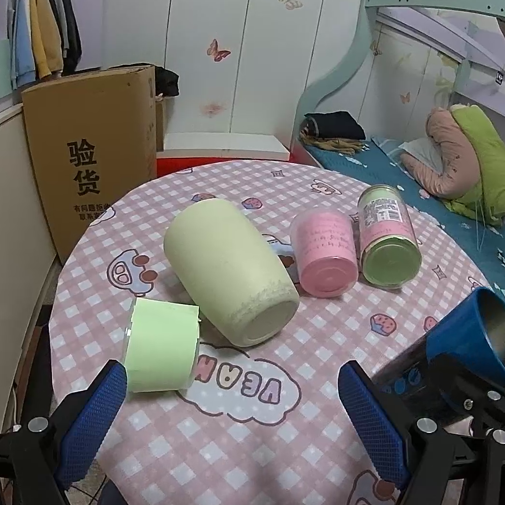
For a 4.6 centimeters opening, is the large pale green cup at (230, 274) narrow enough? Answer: no
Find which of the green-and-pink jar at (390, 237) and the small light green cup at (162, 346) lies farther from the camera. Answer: Looks like the green-and-pink jar.
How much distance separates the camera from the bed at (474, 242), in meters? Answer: It's about 0.980 meters away.
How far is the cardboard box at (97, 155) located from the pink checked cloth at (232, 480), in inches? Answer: roughly 40.8 inches
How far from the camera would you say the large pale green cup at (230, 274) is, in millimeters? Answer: Around 200 millimeters.
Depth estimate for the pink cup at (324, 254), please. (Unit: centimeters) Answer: It's roughly 24.7 centimeters from the lens.
